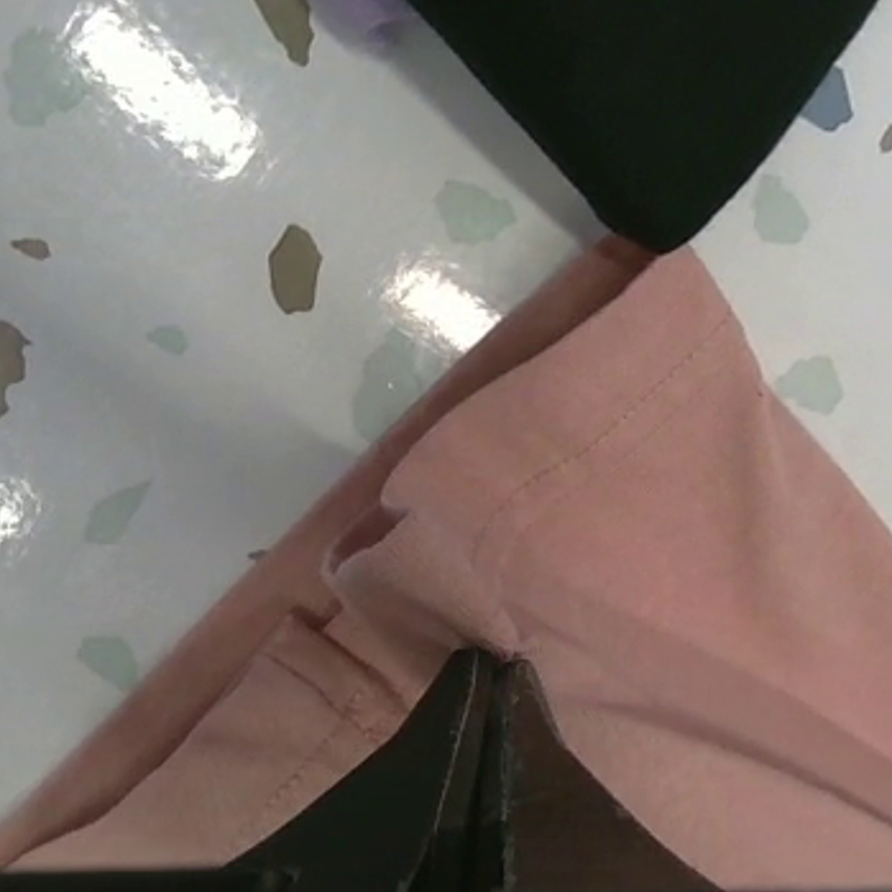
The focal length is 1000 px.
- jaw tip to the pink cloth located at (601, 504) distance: 4.4 cm
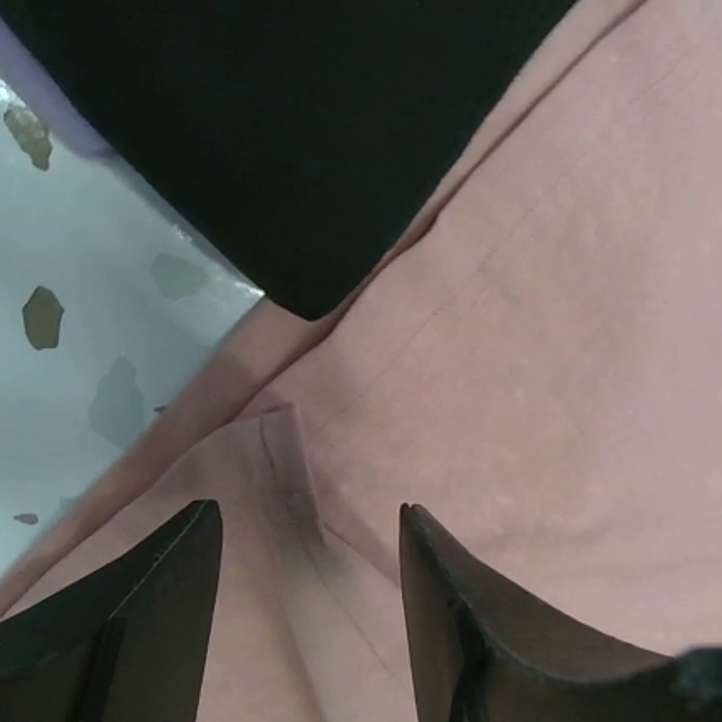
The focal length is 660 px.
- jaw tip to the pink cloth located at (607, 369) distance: 11.2 cm
